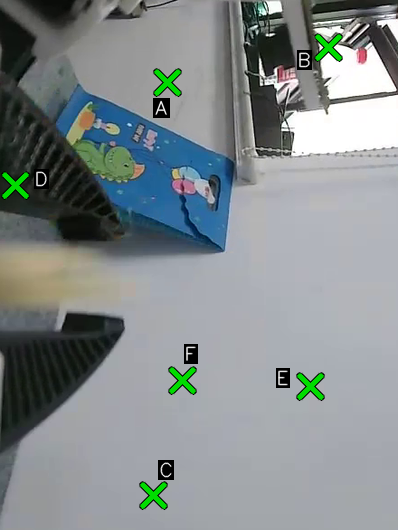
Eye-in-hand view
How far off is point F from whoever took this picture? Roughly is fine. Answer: approx. 18 in
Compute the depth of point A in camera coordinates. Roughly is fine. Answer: approx. 33 in
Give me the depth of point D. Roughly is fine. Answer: approx. 3 in
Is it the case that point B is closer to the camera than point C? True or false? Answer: false
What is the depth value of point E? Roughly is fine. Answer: approx. 17 in
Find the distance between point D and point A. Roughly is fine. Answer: approx. 33 in
